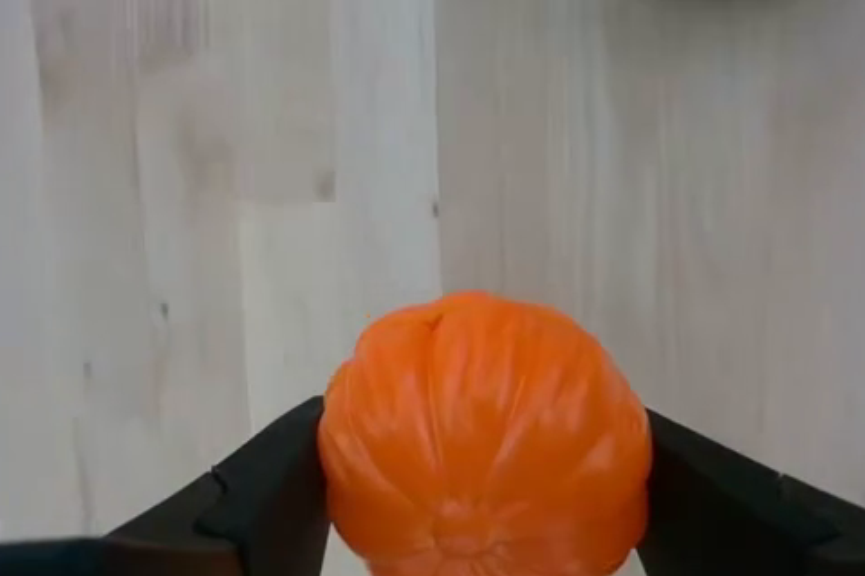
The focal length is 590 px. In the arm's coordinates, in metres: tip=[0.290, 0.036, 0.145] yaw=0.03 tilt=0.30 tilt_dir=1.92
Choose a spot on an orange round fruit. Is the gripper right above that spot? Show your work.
Orange round fruit: pixel (481, 457)
Spot straight below the gripper: (486, 432)
Gap right in the image ≈ 0.000 m
Gap up in the image ≈ 0.006 m (as if seen from straight overhead; perspective puts the point's pixel below the landing spot)
Image right, in the arm's axes = (cos(yaw), sin(yaw)) = (cos(0.03), sin(0.03)) = (1.000, 0.030)
Image up, in the arm's axes = (-sin(yaw), cos(yaw)) = (-0.030, 1.000)
Move = gap right · image right + gap up · image up = 0.000 · (1.000, 0.030) + 0.006 · (-0.030, 1.000) = (0.000, 0.006) m
Target = tip + move = (0.290, 0.036) + (0.000, 0.006) = (0.290, 0.042) m
Distance to move = √(0.000² + 0.006²) = 0.006 m
Lined up (within 0.02 m)? 0.006 < 0.02, so yes
